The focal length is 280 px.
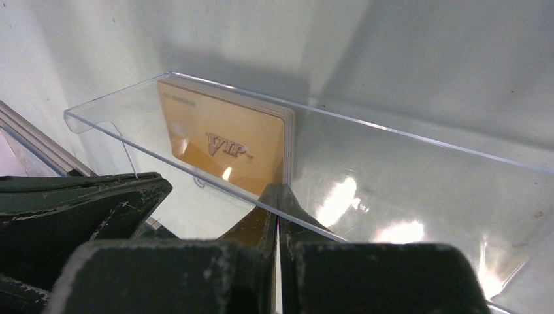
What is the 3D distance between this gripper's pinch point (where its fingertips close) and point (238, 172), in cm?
2.7

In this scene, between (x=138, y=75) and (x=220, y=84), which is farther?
(x=138, y=75)

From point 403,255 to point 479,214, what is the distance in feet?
0.355

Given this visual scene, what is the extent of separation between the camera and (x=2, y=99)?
37.5cm

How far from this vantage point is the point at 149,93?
191 mm

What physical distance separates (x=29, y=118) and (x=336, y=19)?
1.396 feet

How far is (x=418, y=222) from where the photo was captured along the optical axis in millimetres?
134

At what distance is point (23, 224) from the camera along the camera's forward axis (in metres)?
0.120

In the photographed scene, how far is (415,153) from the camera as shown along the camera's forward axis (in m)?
0.117

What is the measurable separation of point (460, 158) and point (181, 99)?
0.138 metres

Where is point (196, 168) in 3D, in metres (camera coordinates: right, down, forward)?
(-0.053, 0.006, 0.179)

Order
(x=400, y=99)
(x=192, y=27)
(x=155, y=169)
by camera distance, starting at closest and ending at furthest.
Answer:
1. (x=400, y=99)
2. (x=192, y=27)
3. (x=155, y=169)

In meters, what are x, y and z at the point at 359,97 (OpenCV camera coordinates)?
(0.033, -0.025, 0.116)

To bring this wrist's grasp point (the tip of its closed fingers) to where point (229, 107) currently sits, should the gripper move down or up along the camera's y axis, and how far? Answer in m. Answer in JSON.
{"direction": "up", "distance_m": 0.043}

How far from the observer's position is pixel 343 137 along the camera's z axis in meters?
0.131

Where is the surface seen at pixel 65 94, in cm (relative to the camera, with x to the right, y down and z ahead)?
(-20.5, -6.1, 26.5)

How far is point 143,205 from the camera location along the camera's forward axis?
171mm

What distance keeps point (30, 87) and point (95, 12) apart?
200 millimetres

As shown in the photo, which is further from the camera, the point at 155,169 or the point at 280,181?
the point at 155,169

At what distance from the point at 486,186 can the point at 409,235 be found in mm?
45

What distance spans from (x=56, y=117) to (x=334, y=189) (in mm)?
327

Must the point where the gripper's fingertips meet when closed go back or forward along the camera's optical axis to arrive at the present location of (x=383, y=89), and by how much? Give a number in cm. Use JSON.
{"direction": "back", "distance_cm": 4.0}

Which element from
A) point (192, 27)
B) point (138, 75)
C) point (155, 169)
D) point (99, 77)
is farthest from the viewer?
point (155, 169)

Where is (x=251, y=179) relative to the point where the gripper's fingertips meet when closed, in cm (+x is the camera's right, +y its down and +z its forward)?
(-1.5, -0.5, 0.8)

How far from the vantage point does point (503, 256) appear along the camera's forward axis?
0.395 ft

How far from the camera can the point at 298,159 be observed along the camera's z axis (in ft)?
0.502

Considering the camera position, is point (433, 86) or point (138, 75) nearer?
point (433, 86)
